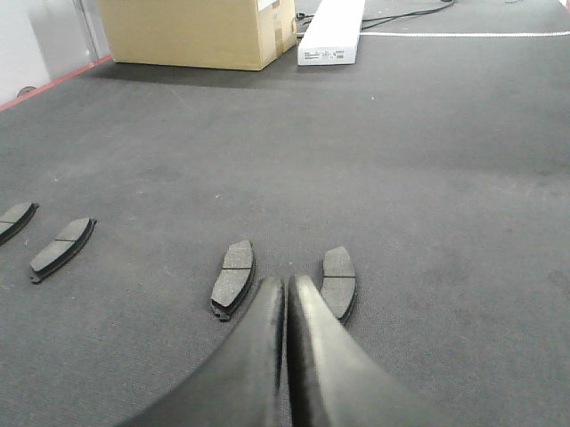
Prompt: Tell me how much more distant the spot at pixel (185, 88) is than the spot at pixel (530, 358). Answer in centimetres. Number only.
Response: 65.1

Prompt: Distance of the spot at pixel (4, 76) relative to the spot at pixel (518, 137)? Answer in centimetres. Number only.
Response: 112.2

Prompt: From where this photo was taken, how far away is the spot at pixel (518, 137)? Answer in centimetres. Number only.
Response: 70.6

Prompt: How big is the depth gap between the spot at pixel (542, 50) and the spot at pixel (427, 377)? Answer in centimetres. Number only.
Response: 68.1

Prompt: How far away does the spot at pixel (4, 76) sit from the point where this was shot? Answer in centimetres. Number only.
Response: 106.3

